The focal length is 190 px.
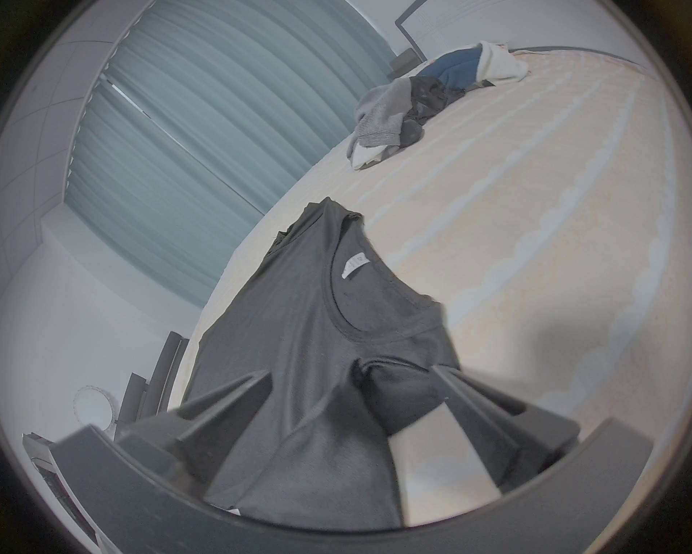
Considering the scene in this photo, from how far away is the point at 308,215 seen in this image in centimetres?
35.7

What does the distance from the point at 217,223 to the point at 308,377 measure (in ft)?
6.243

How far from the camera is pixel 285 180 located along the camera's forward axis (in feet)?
4.582

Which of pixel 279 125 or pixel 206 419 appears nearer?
pixel 206 419

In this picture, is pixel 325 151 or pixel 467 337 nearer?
pixel 467 337

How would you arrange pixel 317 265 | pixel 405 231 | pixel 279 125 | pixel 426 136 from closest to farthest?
pixel 405 231 < pixel 317 265 < pixel 426 136 < pixel 279 125

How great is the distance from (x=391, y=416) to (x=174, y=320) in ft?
8.996

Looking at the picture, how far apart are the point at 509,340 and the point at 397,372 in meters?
0.066

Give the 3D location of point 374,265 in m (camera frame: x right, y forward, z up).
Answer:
(0.027, 0.174, 0.010)

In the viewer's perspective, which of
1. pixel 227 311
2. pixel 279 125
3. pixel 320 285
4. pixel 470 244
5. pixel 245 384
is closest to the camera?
pixel 245 384

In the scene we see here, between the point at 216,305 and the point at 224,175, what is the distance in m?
1.218

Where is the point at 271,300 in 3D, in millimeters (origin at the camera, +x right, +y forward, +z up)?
(-116, 282, -37)

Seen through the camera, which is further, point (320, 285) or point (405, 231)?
point (320, 285)

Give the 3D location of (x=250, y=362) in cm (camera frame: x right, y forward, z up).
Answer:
(-12.9, 22.4, -11.6)

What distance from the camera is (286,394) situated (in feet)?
0.497

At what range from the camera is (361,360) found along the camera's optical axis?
0.123 m

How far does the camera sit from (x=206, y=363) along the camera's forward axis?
13.91 inches

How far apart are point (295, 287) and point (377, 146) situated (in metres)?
0.289

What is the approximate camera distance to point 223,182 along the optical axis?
4.289ft

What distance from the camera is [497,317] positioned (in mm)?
86

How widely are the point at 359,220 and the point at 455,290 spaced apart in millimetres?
160

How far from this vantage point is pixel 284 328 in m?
0.215

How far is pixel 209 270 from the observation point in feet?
6.033
